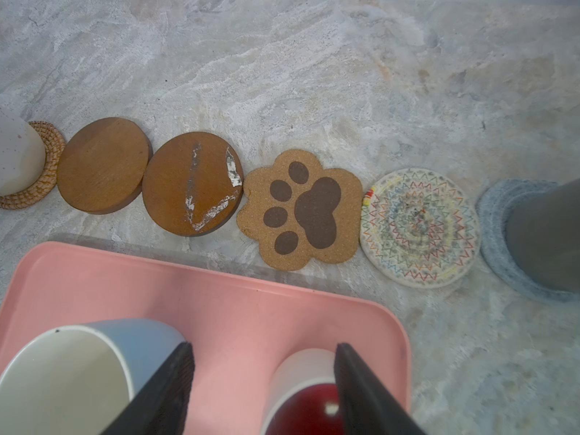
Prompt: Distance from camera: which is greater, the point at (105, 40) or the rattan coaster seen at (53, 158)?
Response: I think the point at (105, 40).

